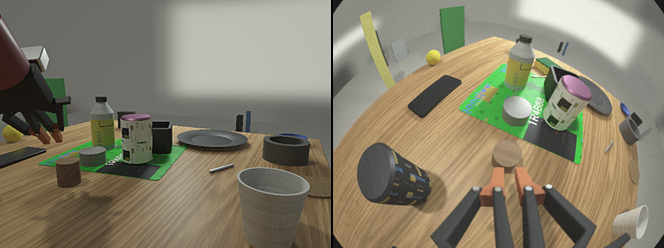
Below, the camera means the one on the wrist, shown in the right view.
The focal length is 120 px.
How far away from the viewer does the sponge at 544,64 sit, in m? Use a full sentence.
The sponge at 544,64 lies at roughly 0.39 metres from the camera.
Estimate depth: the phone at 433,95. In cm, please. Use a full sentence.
Relative to the camera, the phone at 433,95 sits at a depth of 28 centimetres.
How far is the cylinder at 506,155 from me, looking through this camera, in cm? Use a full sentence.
Seen from the camera, the cylinder at 506,155 lies at a depth of 18 centimetres.
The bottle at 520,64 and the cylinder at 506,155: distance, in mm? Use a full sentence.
The bottle at 520,64 and the cylinder at 506,155 are 207 millimetres apart.
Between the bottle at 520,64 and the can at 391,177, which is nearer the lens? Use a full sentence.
Of the can at 391,177 and the bottle at 520,64, the one in front from the camera's view is the can.
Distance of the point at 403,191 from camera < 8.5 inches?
Yep.
